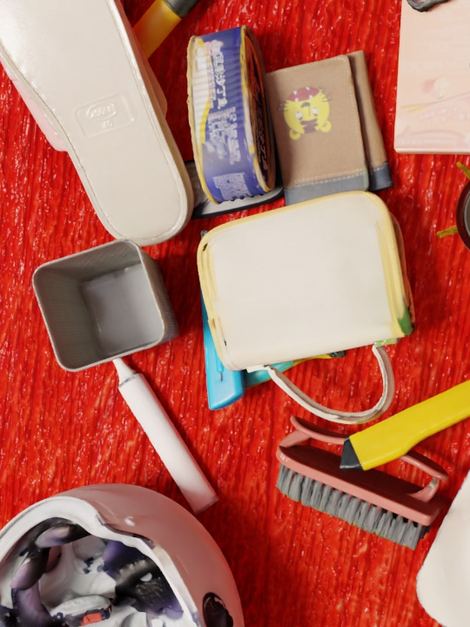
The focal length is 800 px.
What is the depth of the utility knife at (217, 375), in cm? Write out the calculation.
Edges: (202, 293), (212, 409)
Real size across the line of sight ≈ 10.2 cm
Size in pixels = √((212 - 202)² + (409 - 293)²) = 116 px
Depth = focal length · real size / size in pixels = 800 · 10.2 / 116 = 70.3 cm
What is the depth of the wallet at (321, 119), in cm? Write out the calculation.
Edges: (312, 62), (339, 192)
Real size across the line of sight ≈ 10.9 cm
Size in pixels = √((339 - 312)² + (192 - 62)²) = 133 px
Depth = focal length · real size / size in pixels = 800 · 10.9 / 133 = 65.6 cm
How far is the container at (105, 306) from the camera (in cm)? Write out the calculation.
Edges: (44, 322), (164, 283)
Real size across the line of sight ≈ 10.8 cm
Size in pixels = √((164 - 44)² + (322 - 283)²) = 126 px
Depth = focal length · real size / size in pixels = 800 · 10.8 / 126 = 68.6 cm
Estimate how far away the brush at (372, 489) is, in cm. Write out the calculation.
Edges: (279, 446), (441, 512)
Real size across the line of sight ≈ 14.5 cm
Size in pixels = √((441 - 279)² + (512 - 446)²) = 175 px
Depth = focal length · real size / size in pixels = 800 · 14.5 / 175 = 66.3 cm
